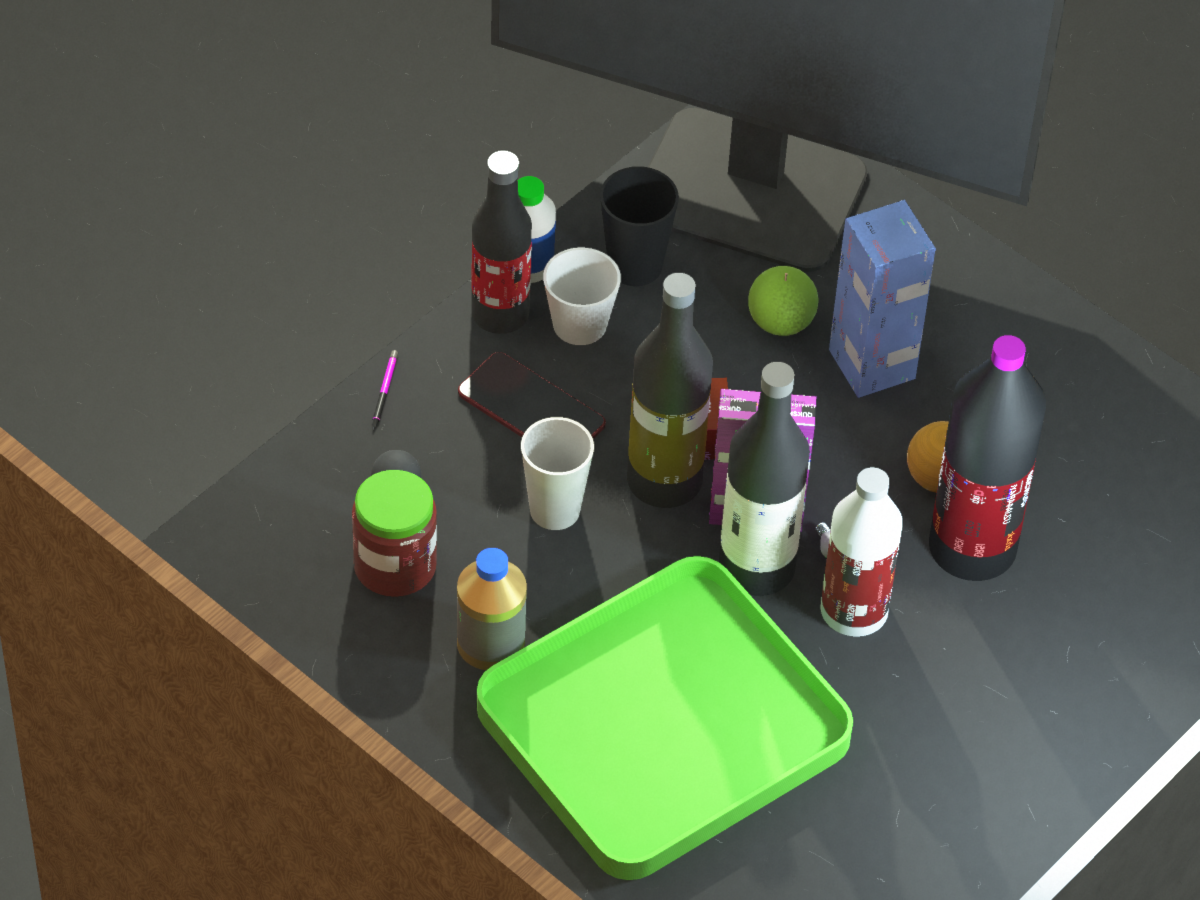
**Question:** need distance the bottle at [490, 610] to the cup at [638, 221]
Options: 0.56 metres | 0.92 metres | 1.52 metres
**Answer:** 0.56 metres

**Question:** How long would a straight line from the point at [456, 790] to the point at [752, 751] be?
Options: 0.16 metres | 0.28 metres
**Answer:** 0.28 metres

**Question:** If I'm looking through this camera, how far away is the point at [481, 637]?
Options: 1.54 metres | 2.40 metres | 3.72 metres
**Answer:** 3.72 metres

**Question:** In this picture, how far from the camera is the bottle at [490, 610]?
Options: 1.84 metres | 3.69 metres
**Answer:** 3.69 metres

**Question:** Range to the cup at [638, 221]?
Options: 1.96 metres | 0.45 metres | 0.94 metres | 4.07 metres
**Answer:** 4.07 metres

